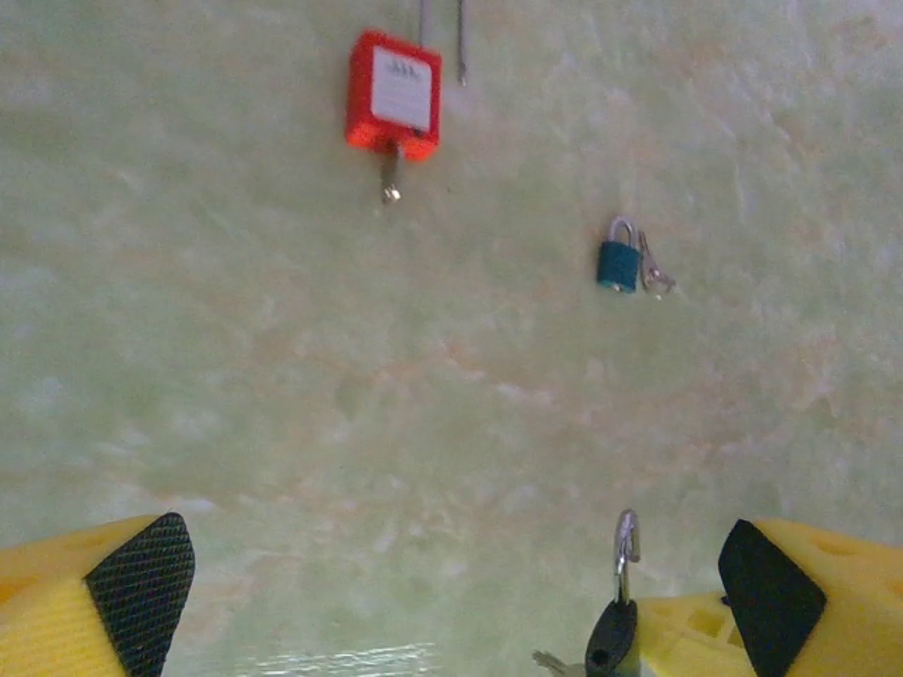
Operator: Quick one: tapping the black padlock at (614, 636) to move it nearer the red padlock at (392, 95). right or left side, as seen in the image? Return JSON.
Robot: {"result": "right"}
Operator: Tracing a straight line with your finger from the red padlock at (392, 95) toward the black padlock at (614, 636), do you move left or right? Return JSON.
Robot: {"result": "right"}
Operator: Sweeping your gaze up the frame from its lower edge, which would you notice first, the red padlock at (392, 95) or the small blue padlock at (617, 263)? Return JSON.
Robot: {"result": "the small blue padlock"}
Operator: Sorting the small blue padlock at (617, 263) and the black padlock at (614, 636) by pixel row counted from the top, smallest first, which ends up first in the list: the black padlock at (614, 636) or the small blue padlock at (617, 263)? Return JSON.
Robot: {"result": "the small blue padlock"}
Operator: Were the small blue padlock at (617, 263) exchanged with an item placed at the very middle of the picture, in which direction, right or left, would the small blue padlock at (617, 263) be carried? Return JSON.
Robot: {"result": "left"}
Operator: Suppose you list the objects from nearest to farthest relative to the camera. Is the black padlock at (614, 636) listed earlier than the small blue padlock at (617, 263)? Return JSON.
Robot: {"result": "yes"}
